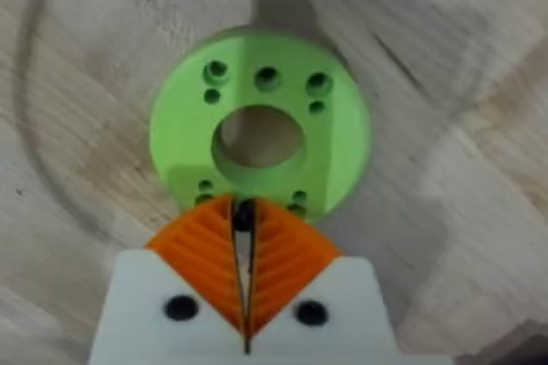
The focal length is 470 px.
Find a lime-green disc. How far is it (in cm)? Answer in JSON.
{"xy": [252, 67], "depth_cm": 17.0}
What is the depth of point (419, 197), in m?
0.216
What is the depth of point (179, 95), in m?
0.178
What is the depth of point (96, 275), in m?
0.253
